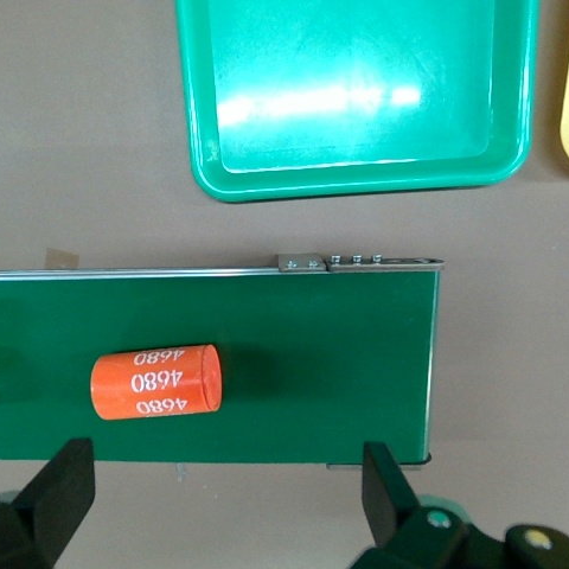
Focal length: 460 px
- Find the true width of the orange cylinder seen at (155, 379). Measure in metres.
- 0.044 m
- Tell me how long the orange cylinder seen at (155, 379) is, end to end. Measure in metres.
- 0.089 m
